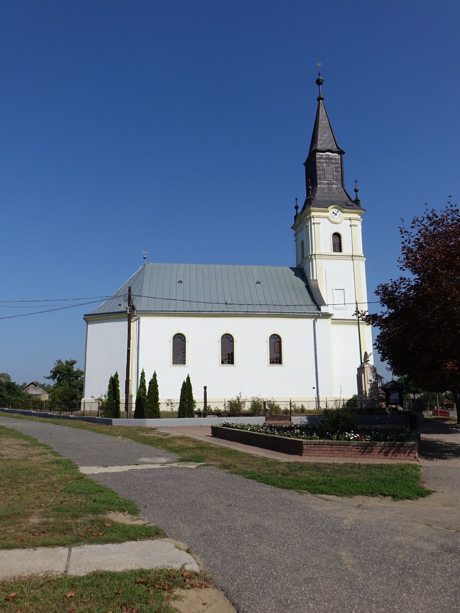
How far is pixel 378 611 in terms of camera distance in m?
4.23

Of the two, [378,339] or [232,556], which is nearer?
[232,556]

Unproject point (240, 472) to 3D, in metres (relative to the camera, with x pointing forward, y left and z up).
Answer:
(10.86, -0.24, -3.87)

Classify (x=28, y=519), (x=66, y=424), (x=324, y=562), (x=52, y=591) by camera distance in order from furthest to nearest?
1. (x=66, y=424)
2. (x=28, y=519)
3. (x=324, y=562)
4. (x=52, y=591)

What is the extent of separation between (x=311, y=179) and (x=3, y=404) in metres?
36.3

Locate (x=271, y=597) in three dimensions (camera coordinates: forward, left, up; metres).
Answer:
(4.48, -0.40, -2.80)

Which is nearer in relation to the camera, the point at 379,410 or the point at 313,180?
the point at 379,410

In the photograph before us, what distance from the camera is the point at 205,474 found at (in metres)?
10.7

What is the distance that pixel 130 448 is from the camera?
601 inches

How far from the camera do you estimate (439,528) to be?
6.73 metres

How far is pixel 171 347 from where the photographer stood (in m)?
33.8

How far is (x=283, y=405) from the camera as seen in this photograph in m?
33.1

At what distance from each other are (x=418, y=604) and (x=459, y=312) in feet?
31.3

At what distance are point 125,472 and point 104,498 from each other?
2.79m

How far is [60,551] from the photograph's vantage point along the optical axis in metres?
5.30

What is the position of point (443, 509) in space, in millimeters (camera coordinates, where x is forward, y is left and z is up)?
(8016, -3665, -3480)

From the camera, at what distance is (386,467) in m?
11.3

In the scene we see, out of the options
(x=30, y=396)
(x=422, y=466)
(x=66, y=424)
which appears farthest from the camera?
(x=30, y=396)

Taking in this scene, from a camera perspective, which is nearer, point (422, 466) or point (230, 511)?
point (230, 511)

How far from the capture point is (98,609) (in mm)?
4082

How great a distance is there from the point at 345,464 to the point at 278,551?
21.6 ft

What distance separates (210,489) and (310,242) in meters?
30.2

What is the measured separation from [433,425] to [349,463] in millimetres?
14715
